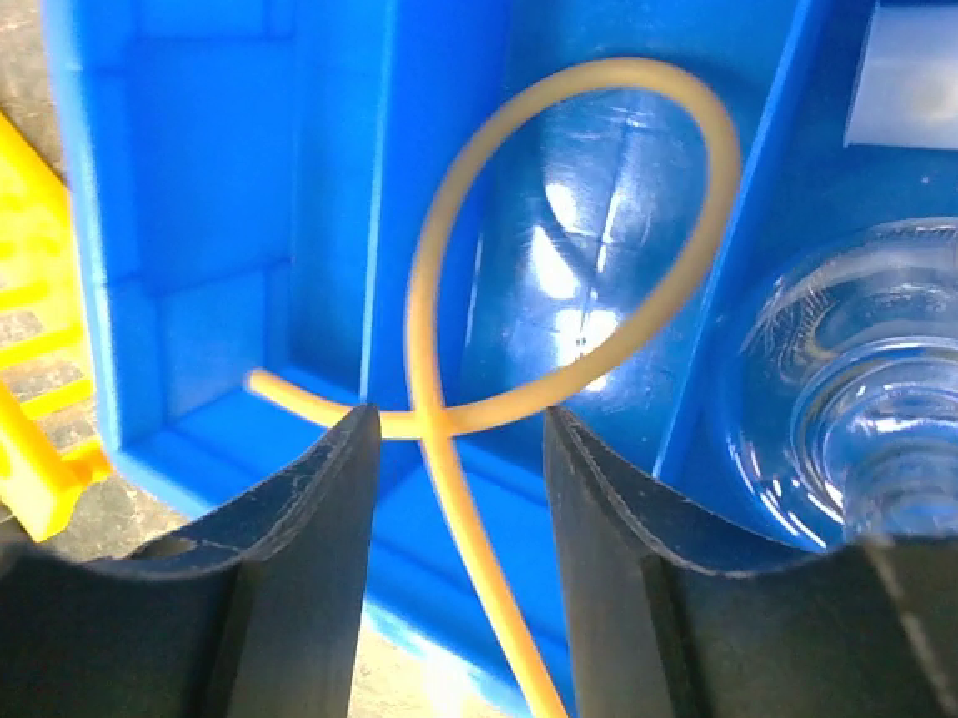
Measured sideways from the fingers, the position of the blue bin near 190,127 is 8.4 centimeters to the left.
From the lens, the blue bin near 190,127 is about 20.0 centimeters away.
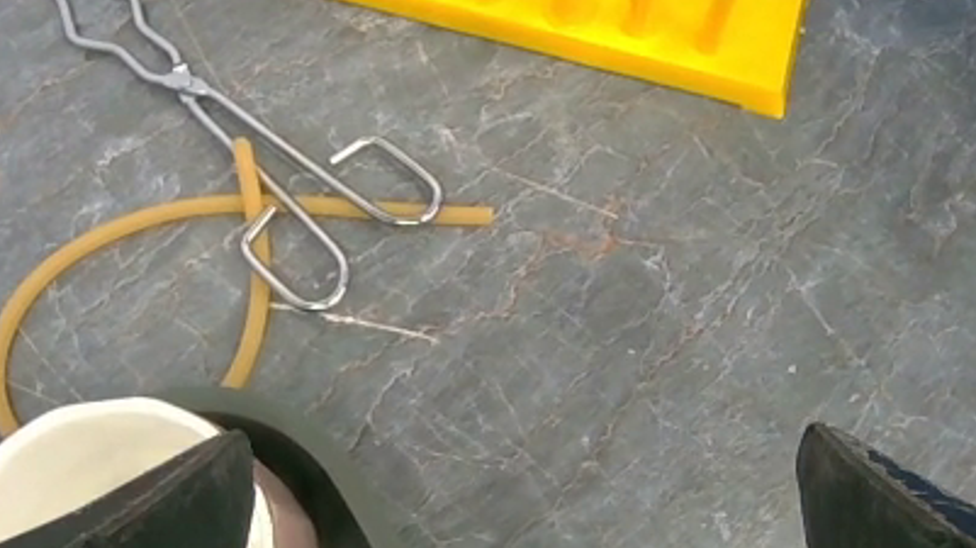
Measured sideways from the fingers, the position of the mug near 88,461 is 11.3 centimeters to the left.
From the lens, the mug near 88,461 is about 24.3 centimeters away.
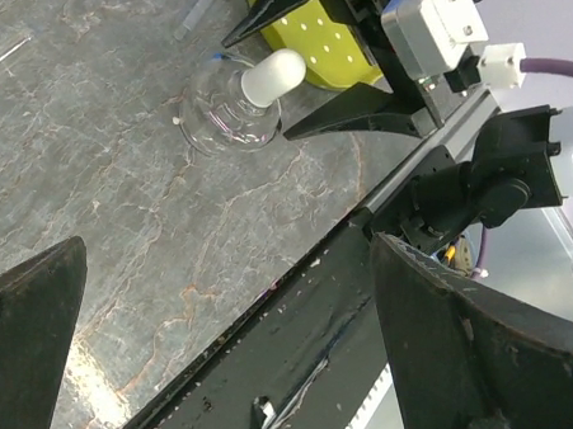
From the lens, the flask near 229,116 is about 35.2 centimeters away.
